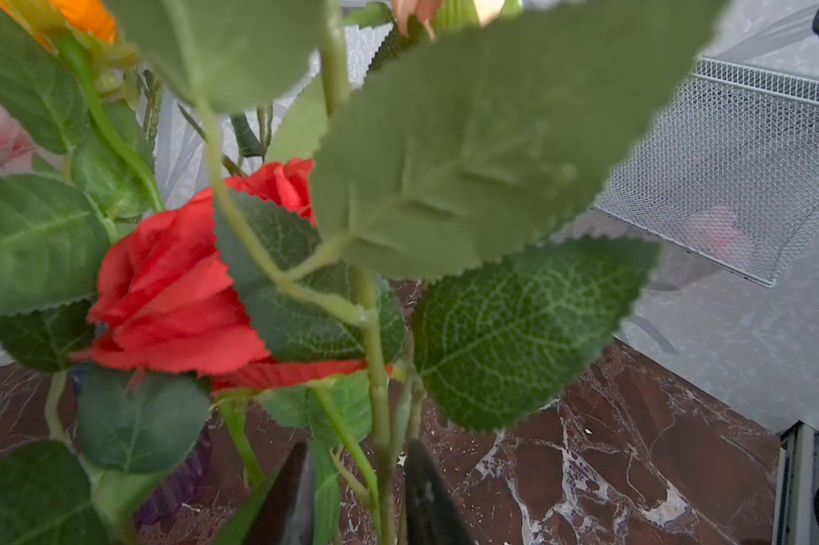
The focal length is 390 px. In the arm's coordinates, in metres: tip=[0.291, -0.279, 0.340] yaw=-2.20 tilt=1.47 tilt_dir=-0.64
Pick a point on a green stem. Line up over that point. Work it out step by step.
Green stem: at (72, 54)
Spot straight below the gripper: below the image
Offset right in the image ≈ -0.096 m
Offset up in the image ≈ 0.084 m
Image right, in the arm's axes = (cos(yaw), sin(yaw)) = (cos(-2.20), sin(-2.20)) = (-0.589, -0.808)
Image up, in the arm's axes = (-sin(yaw), cos(yaw)) = (0.808, -0.589)
Move = offset right × image right + offset up × image up = -0.096 × (-0.589, -0.808) + 0.084 × (0.808, -0.589) = (0.124, 0.028) m
New position = tip + move = (0.291, -0.279) + (0.124, 0.028) = (0.415, -0.251) m
Length of the move = √(0.124² + 0.028²) = 0.127 m
Already lined up (within 0.02 m)? 0.127 ≥ 0.02, so no
